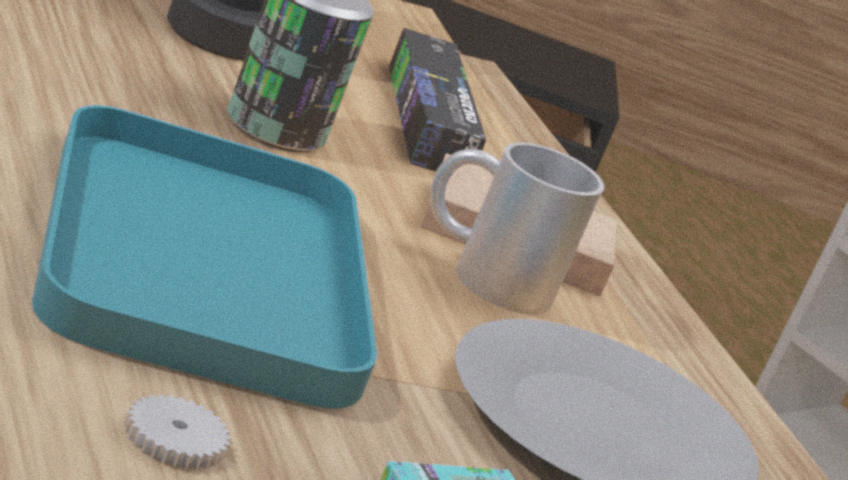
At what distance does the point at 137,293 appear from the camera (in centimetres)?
106.4

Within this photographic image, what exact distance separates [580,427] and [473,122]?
361mm

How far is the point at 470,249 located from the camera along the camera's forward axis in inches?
48.62

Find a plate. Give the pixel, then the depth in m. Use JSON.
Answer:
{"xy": [599, 405], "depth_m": 1.143}

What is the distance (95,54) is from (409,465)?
0.526 meters

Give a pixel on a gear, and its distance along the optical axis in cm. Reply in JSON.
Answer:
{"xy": [177, 432], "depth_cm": 94.2}

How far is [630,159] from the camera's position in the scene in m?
4.380

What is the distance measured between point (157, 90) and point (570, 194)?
32.6 centimetres

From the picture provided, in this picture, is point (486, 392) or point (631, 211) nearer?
point (486, 392)

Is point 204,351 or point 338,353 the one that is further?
point 338,353

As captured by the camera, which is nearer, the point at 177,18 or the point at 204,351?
the point at 204,351

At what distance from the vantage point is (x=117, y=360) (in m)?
1.000

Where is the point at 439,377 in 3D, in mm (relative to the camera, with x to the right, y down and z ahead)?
(9, 80, 1111)

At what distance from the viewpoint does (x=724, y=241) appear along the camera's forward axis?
4.122m

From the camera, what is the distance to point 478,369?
43.63 inches

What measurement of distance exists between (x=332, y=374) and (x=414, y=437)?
0.193 ft

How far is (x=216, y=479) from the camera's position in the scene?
93.3cm

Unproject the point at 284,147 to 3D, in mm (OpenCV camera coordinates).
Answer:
(-97, -64, 1323)

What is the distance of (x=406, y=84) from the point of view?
1476 millimetres
